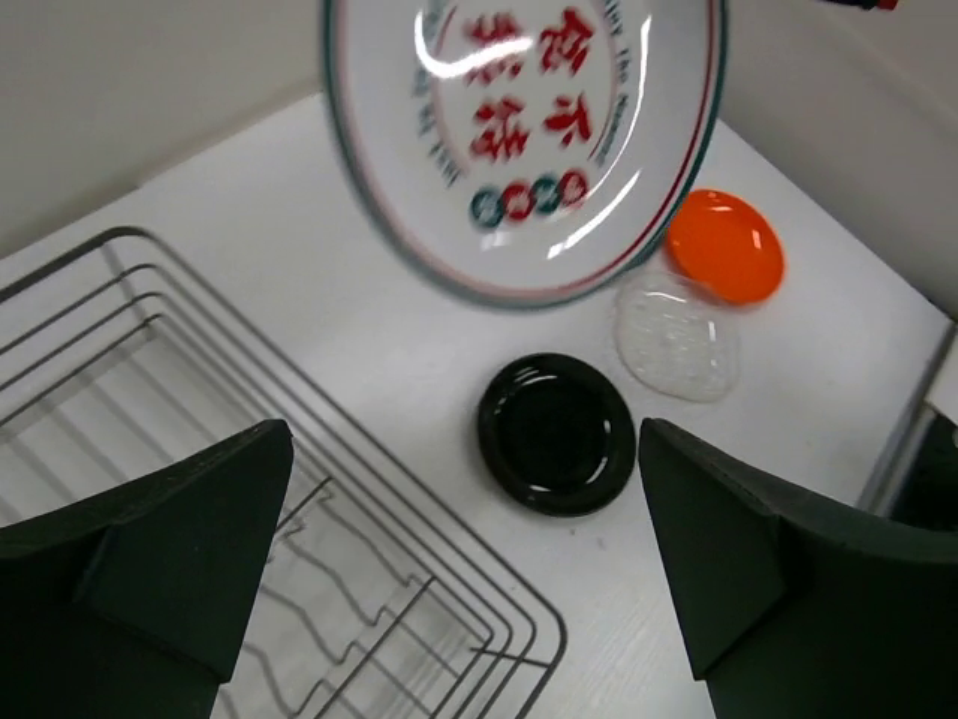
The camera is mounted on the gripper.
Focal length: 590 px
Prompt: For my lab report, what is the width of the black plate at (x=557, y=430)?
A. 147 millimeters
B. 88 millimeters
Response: A

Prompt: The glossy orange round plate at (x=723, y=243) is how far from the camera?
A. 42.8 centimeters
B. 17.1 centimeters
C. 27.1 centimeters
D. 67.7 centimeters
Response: D

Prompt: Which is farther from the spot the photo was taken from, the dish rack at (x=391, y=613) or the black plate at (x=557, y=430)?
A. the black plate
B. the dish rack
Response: A

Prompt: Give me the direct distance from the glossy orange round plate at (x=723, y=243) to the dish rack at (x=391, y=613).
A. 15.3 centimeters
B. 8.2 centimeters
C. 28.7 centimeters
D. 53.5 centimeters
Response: D

